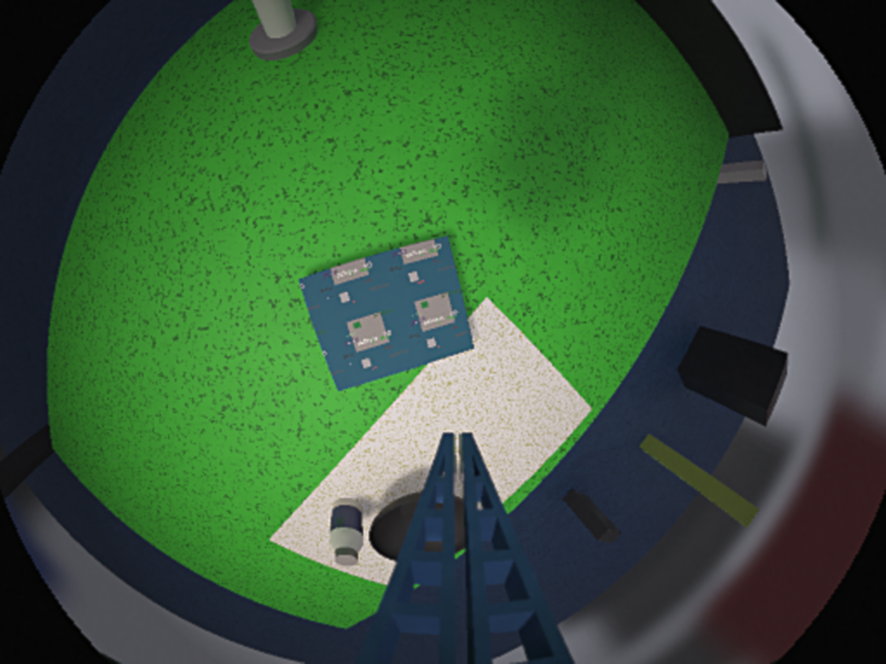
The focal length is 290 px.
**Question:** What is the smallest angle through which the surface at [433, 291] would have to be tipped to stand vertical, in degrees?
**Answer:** about 90°

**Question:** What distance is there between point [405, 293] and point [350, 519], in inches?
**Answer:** about 12.0 in

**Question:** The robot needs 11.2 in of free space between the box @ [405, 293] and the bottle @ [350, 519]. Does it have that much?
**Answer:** no

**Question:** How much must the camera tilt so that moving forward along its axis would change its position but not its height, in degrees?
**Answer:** about 71°

